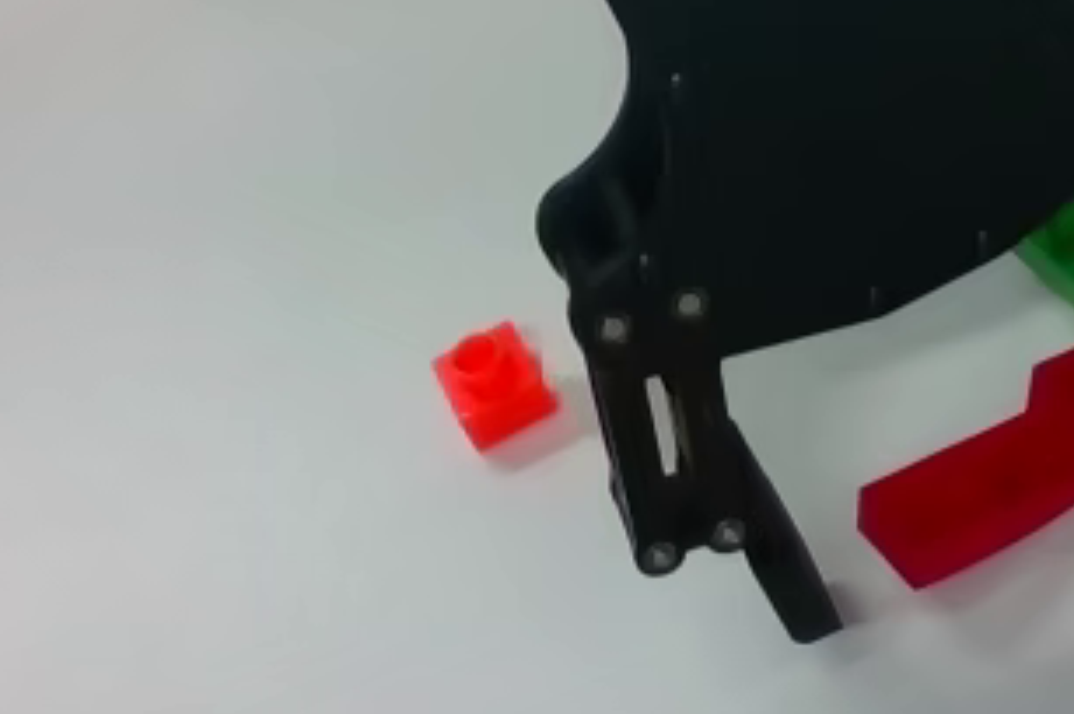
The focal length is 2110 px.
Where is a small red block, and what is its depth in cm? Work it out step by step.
Location: (495, 379)
Edge pixels: (471, 337), (518, 430)
Apparent size = √((518 - 471)² + (430 - 337)²) = 104 px
Physical size ≈ 1.8 cm
Distance = focal length · physical size / apparent size = 2110 · 1.8 / 104 = 36.5 cm
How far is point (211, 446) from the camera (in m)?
0.37
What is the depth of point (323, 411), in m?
0.37
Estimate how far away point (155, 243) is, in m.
0.41
